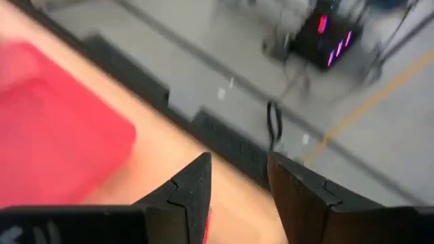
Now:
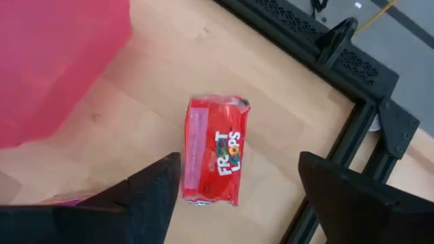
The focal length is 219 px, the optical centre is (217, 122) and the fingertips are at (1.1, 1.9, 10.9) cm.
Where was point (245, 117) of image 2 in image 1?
[209, 219]
